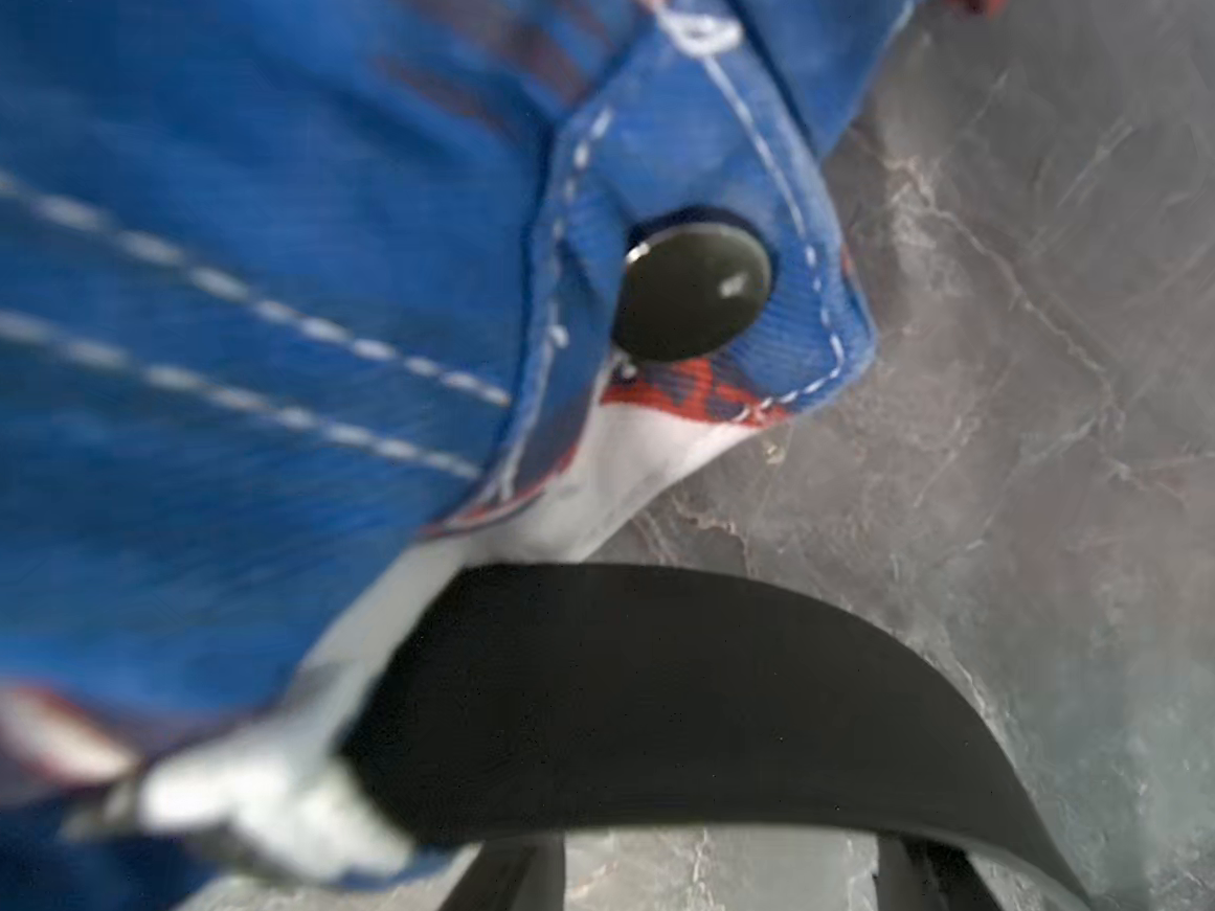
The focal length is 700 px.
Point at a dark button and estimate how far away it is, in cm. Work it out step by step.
Pixel: (696, 271)
Endpoints: (692, 222), (692, 357)
Apparent span = 357 − 222 = 135 px
Physical span ≈ 1.5 cm
Distance = focal length × physical span ÷ apparent span = 700 × 1.5 ÷ 135 = 7.8 cm
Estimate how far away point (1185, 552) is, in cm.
13.2
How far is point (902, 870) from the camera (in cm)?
8.2
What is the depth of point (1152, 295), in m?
0.107
